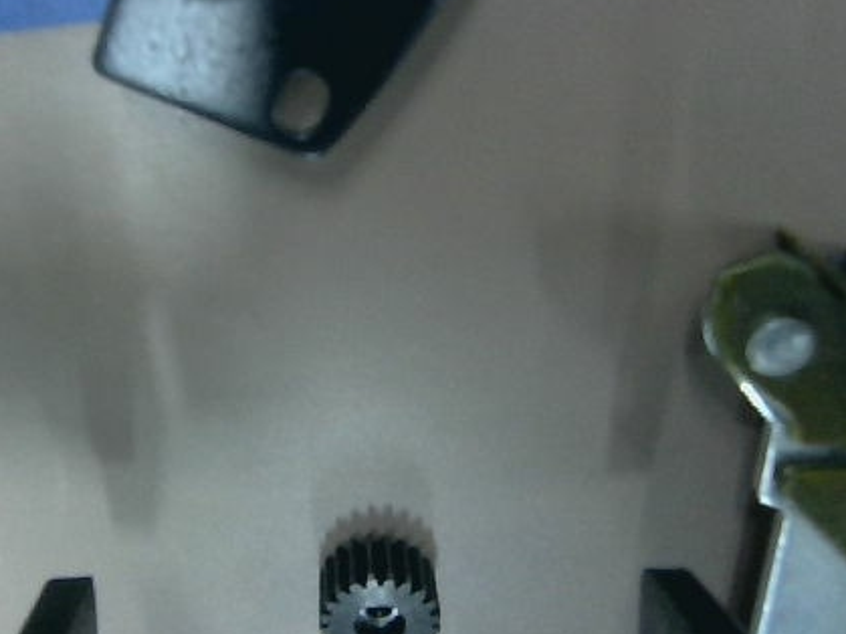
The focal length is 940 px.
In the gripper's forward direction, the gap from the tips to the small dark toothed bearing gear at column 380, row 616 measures 0.8 cm.
